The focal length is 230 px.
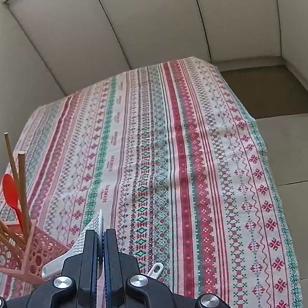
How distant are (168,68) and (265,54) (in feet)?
2.37

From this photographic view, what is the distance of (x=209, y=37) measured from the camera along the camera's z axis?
3.153 feet

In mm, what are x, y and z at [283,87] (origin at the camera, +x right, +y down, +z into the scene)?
(646, -331, 952)

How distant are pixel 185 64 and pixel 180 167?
14.01 inches

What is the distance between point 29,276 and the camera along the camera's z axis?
0.22 meters

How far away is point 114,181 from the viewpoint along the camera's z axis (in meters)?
0.41

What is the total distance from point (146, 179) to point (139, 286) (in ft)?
1.02

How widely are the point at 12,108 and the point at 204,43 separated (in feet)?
2.94

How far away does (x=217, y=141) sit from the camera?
411 mm

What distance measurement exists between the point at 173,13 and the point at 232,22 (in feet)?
0.92

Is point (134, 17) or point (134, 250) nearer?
point (134, 250)

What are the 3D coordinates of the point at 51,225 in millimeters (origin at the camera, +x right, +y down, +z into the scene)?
(-180, 128, 364)

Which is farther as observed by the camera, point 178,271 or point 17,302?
point 178,271

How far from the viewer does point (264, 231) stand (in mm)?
280

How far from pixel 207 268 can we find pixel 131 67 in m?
1.01

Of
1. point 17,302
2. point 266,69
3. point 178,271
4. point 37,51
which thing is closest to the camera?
point 17,302

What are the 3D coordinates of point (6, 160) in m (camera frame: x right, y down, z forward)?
(-0.516, 0.013, 0.687)

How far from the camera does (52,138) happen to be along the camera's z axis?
0.55m

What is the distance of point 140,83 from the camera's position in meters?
0.60

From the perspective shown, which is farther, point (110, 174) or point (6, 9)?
point (6, 9)

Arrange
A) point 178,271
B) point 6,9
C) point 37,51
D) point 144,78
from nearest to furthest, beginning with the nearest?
point 178,271, point 144,78, point 6,9, point 37,51

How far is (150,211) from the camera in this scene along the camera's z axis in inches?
13.57

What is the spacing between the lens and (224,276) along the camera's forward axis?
25.6 cm
